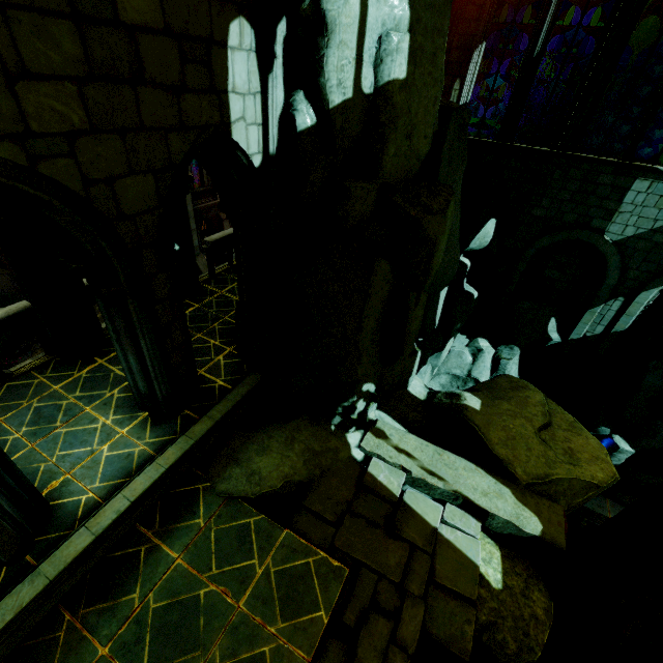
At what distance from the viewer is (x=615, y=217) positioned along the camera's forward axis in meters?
13.3

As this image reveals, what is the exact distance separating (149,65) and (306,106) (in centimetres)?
246

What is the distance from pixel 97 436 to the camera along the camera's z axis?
6.02m

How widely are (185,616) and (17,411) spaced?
497 cm

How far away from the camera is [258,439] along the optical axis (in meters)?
6.50

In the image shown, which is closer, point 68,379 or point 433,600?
point 433,600

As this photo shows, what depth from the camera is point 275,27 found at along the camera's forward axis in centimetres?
512

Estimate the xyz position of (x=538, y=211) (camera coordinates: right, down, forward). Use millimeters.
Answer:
(8977, -5197, 14398)

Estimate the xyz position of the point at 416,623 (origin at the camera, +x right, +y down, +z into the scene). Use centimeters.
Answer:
(118, 404, 459)

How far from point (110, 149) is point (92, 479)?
496cm

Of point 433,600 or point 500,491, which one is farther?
point 500,491

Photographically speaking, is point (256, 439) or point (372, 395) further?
point (372, 395)

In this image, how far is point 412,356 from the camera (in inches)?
314

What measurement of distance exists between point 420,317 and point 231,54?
5.72m

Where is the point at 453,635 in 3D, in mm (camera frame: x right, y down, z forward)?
(1685, 4210, 4590)

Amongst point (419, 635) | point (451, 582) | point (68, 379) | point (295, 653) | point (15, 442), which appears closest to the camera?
point (295, 653)

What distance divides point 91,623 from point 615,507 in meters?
21.2

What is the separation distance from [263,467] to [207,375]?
2553 mm

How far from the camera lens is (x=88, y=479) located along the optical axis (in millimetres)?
5395

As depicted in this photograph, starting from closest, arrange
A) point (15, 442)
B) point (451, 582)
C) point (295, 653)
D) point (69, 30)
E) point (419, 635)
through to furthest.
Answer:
point (69, 30), point (295, 653), point (419, 635), point (451, 582), point (15, 442)

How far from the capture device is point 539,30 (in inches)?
464

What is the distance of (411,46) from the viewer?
5.43 metres

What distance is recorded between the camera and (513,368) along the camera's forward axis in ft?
56.5
